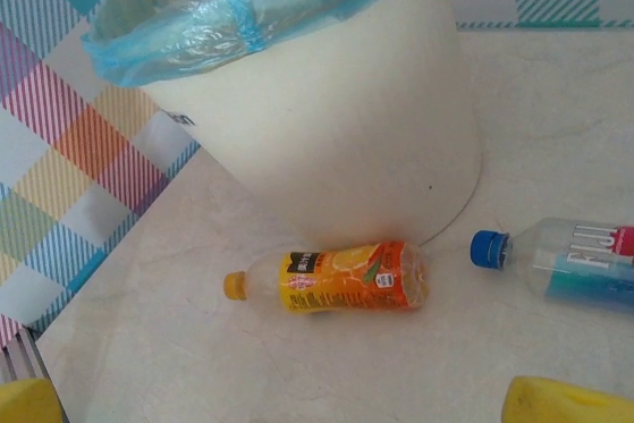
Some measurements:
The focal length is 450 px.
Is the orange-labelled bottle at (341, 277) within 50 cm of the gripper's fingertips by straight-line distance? yes
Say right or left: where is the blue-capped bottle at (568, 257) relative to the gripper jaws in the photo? right
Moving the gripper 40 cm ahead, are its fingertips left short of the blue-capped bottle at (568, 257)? no
